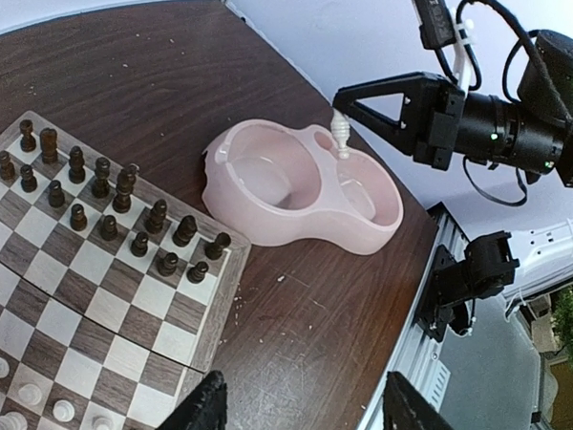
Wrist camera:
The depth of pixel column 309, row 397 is 301 mm.
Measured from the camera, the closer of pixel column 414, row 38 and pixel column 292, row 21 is pixel column 414, row 38.
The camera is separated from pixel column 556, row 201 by 502 mm.
